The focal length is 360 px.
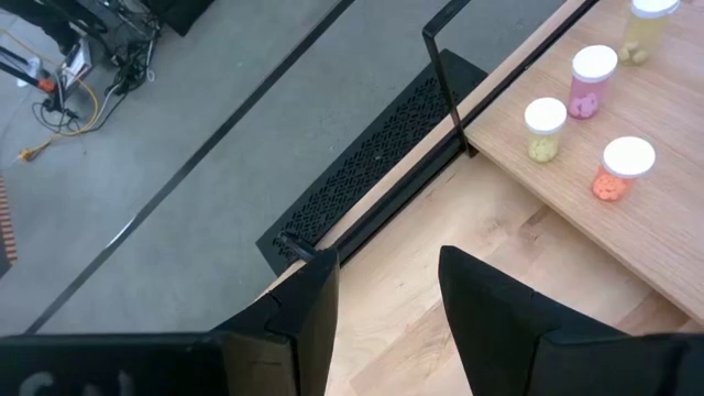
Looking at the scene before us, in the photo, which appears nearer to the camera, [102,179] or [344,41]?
[344,41]

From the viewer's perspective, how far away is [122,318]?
173.4 cm

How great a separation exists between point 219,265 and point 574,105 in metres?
1.56

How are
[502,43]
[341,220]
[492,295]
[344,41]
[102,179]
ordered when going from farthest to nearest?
[102,179], [344,41], [502,43], [341,220], [492,295]

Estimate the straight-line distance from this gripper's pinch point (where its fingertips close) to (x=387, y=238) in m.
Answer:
0.27

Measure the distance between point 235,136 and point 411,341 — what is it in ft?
5.49

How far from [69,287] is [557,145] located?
2.51m

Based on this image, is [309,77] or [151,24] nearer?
[309,77]

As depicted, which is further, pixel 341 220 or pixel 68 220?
pixel 68 220

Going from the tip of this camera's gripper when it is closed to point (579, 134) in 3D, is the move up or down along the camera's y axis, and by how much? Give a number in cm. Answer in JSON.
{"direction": "up", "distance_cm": 7.5}

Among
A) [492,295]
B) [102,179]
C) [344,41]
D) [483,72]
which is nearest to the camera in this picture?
[492,295]

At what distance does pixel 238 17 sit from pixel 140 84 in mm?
835

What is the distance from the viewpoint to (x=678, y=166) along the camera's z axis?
259mm

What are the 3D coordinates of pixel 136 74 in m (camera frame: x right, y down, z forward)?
(-1.486, -0.865, 2.397)

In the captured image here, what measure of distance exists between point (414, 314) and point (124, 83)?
277.3 cm

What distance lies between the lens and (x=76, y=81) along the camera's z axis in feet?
8.28

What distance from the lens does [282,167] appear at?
161.7 cm

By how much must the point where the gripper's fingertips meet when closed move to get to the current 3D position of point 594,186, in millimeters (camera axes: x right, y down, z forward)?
(174, -31, 162)

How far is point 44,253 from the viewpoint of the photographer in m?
2.20

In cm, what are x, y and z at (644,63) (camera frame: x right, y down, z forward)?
(23.8, -11.4, 29.0)

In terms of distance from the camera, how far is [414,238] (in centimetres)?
36.9

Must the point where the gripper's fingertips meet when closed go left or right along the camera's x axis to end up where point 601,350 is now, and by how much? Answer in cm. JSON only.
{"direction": "right", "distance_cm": 2.0}

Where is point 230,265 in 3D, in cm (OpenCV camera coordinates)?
(-55.0, 28.1, 156.2)

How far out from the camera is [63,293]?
1993mm

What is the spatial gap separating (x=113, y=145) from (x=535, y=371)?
2729 millimetres

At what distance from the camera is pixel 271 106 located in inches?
69.65

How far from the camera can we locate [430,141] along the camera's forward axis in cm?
38.7
